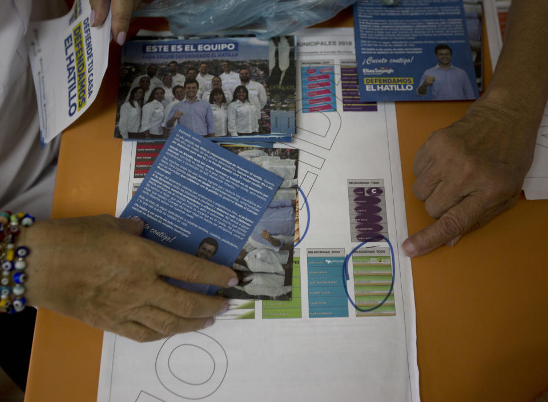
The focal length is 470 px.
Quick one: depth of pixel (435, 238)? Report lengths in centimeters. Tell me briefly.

The range from the camera to pixel (435, 238) is 49.2 centimetres.

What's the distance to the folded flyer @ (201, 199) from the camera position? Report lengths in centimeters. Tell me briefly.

Relative to the camera, the folded flyer @ (201, 199) sits at a depth of 50.7 centimetres.

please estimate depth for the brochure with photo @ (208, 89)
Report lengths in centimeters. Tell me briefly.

From where the picture was taken, the brochure with photo @ (208, 89) is about 54.5 centimetres away.

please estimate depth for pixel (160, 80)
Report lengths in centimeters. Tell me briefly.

In camera coordinates, pixel (160, 80) has a depth of 54.7 centimetres.

